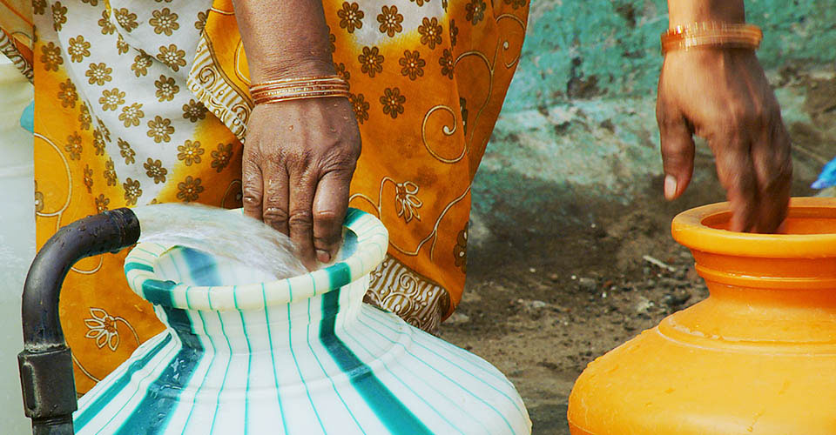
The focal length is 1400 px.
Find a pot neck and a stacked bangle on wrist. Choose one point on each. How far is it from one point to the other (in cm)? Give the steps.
Pot neck: at (266, 323), depth: about 85.9 cm
Stacked bangle on wrist: at (299, 89), depth: about 96.6 cm
Difference across the image: about 15.4 cm
Depth difference = 96.6 - 85.9 = 10.7 cm
Total distance = sqrt(difference across the image^2 + depth difference^2) = sqrt(15.4^2 + 10.7^2) = 18.8 cm
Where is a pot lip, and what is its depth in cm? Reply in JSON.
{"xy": [266, 289], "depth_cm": 83.7}
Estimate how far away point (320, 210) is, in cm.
95.0
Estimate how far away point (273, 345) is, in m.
0.87
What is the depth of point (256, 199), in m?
0.97
